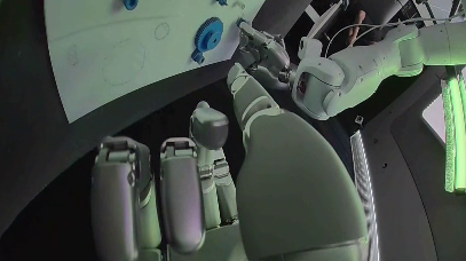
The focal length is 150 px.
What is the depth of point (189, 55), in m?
0.264
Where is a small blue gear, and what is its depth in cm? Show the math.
Pixel: (208, 36)
Edges: (196, 48), (221, 22)
Apparent span = sqrt((221 - 196)^2 + (48 - 22)^2) = 36 px
True span: about 6.0 cm
Distance from the camera = focal length * true span / apparent span = 150 * 6.0 / 36 = 25.0 cm
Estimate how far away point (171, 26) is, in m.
0.181
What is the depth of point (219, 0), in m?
0.204
